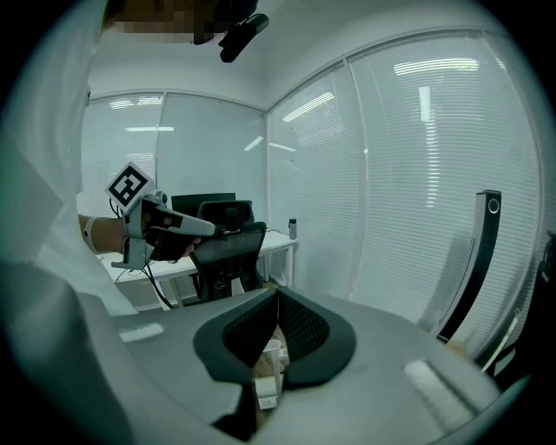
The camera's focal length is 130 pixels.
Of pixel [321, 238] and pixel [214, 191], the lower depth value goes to pixel [321, 238].
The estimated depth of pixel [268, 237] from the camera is 4.4 feet.
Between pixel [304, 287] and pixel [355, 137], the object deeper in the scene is pixel [304, 287].
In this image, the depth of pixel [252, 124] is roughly 4.7 feet.
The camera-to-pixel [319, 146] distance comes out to 3.3 feet.
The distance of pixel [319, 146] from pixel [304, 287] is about 4.6 feet.
